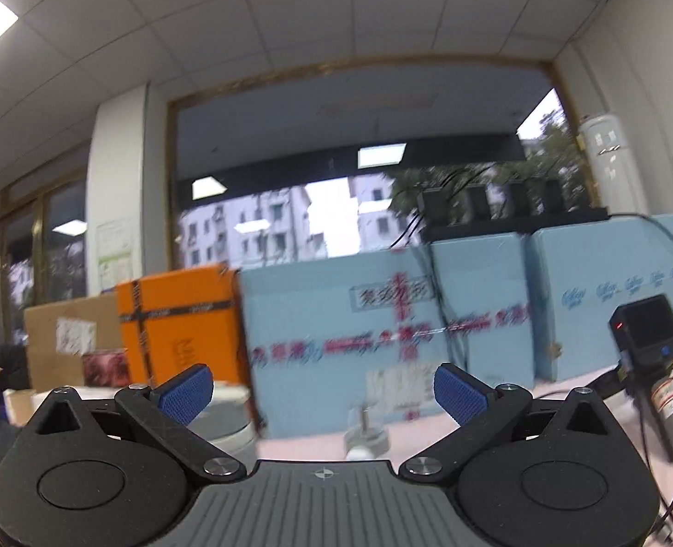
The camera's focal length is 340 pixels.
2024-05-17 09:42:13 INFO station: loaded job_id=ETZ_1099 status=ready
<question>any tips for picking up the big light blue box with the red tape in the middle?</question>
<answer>Clear the cables first, then use both hands.</answer>
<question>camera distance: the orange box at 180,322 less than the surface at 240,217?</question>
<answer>Yes</answer>
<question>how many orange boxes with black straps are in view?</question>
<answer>There is one orange box with black straps.</answer>
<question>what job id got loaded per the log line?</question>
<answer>ETZ_1099</answer>
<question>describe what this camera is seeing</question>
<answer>A black gripper with two blue-padded fingers faces a row of light blue, orange and brown boxes in front of a large window, with buildings and trees visible in the glass.</answer>
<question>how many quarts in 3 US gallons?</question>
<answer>12 quarts</answer>
